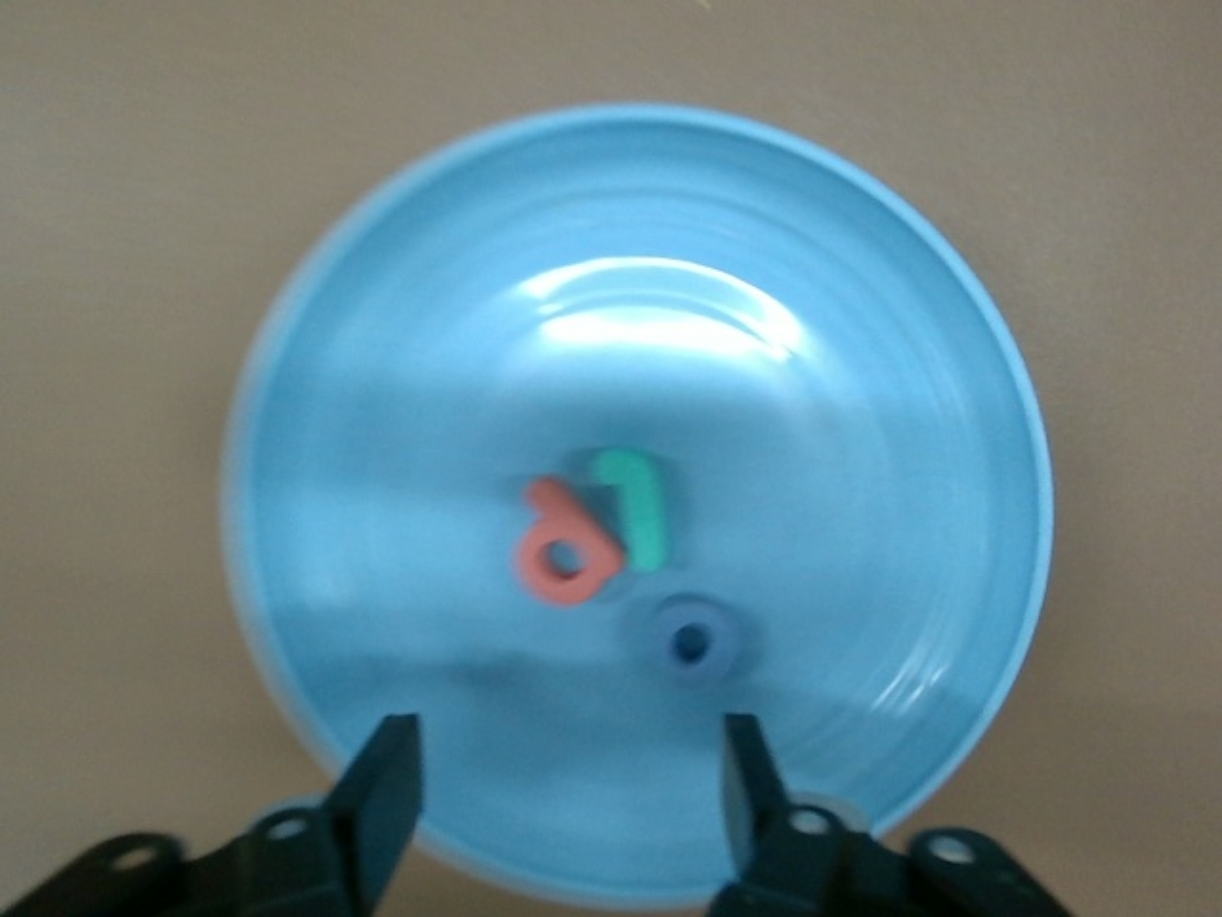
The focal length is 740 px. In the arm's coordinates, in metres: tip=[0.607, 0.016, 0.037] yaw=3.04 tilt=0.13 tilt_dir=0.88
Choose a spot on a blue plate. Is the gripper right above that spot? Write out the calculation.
Blue plate: pixel (898, 342)
Spot straight below the gripper: (589, 666)
Offset right in the picture ~ 0.078 m
Offset up in the picture ~ 0.086 m
Picture right, in the arm's axes = (cos(yaw), sin(yaw)) = (cos(3.04), sin(3.04)) = (-0.995, 0.101)
Picture up, in the arm's axes = (-sin(yaw), cos(yaw)) = (-0.101, -0.995)
Move = offset right * picture right + offset up * picture up = 0.078 * (-0.995, 0.101) + 0.086 * (-0.101, -0.995) = (-0.086, -0.078) m
Goal = tip + move = (0.607, 0.016) + (-0.086, -0.078) = (0.521, -0.062) m
Distance to move = sqrt((-0.086)**2 + (-0.078)**2) = 0.116 m
Lined up (within 0.02 m)? 0.116 >= 0.02, so no
